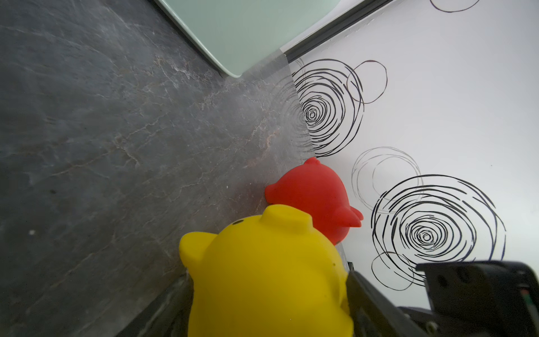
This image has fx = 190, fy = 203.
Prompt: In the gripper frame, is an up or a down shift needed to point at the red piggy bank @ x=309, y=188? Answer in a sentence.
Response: To aim directly at the red piggy bank @ x=309, y=188, the end effector must shift, in its own frame, down.

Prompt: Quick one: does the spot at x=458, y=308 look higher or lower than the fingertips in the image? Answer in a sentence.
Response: The spot at x=458, y=308 is lower in the image.

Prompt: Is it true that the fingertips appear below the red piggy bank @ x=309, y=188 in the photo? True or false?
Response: True.

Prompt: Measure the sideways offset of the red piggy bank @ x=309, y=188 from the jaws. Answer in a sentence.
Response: Seen from the wrist camera, the red piggy bank @ x=309, y=188 is offset from the fingertips by 5.3 cm to the right.

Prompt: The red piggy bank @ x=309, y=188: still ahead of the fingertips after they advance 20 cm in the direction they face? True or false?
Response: False.

